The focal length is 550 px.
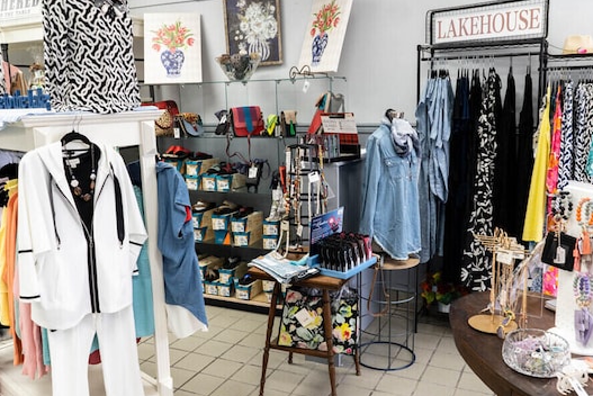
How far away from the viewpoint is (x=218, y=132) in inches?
181

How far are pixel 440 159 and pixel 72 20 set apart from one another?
2.54m

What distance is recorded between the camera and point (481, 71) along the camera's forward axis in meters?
4.09

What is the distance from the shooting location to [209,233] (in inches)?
187

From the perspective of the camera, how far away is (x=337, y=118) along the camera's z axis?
142 inches

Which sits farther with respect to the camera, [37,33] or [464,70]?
[37,33]

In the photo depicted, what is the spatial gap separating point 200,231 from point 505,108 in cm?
261

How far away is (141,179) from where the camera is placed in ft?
9.03

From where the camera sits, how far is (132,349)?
2.58m

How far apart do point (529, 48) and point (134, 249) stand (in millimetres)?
3058

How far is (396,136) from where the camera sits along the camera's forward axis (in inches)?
141

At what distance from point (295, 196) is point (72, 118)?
1.42 m

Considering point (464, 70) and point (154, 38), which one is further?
point (154, 38)

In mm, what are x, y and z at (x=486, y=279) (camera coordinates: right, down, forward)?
(1330, 570, 3812)

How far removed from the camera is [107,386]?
2.52 metres

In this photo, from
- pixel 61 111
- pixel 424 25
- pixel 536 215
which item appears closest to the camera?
pixel 61 111

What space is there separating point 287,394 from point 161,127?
2.62m

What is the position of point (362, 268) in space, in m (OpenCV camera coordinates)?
(0.38, 0.40, 3.10)

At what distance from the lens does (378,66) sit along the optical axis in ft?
14.5

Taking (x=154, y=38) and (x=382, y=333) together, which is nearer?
(x=382, y=333)

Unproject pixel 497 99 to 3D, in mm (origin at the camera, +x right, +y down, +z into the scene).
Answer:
(1378, -674, 3713)

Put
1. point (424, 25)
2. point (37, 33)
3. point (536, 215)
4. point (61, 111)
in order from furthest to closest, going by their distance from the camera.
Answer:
1. point (37, 33)
2. point (424, 25)
3. point (536, 215)
4. point (61, 111)

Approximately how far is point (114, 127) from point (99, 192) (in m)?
0.36
